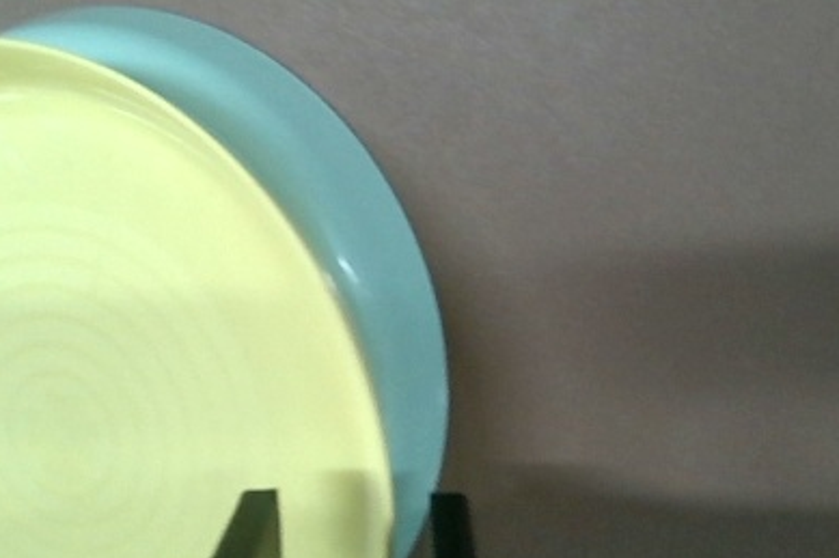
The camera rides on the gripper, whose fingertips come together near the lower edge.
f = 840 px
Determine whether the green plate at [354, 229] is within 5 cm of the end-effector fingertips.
no
